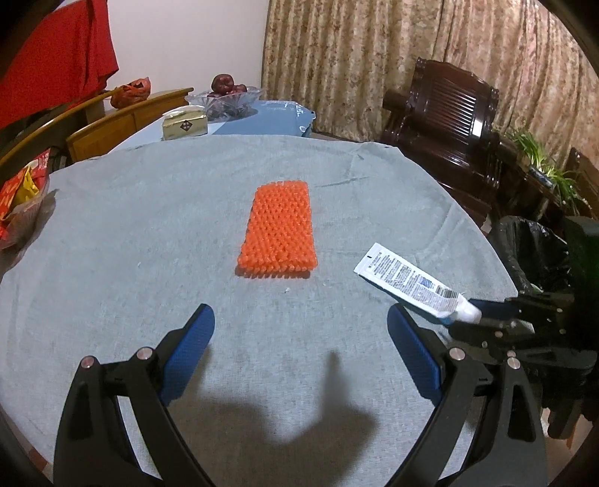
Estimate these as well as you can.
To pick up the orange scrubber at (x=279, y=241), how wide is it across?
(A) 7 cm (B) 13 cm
(A)

